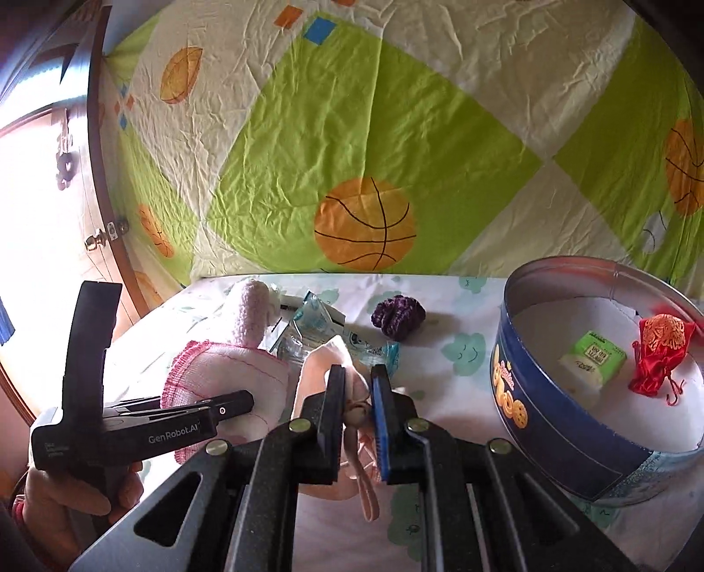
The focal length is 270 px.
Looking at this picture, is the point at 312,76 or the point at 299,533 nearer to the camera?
the point at 299,533

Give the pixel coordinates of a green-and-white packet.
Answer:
(592, 357)

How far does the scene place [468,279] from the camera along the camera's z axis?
1.187 feet

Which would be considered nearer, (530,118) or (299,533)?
(299,533)

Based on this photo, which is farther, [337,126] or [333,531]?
[337,126]

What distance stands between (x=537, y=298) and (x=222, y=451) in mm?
328

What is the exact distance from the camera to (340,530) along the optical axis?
121 mm

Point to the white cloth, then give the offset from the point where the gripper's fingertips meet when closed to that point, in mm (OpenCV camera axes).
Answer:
(229, 374), offset (-107, 24, 77)

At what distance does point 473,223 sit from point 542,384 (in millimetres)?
259

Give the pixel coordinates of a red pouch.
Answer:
(660, 348)

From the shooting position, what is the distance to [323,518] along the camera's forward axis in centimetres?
13.0

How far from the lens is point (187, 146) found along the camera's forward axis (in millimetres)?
366

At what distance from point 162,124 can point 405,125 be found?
1.595 ft

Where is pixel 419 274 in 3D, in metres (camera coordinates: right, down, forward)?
(0.098, -0.044, 0.403)

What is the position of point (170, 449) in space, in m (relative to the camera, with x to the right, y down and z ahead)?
(-0.100, 0.079, 0.104)

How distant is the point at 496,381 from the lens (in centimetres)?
18.5

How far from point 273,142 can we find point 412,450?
39.3cm

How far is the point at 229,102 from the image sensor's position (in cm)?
30.1

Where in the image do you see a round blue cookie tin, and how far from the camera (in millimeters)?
[550,423], 113 millimeters

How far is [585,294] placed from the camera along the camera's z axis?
25.4cm

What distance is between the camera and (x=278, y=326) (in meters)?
0.269
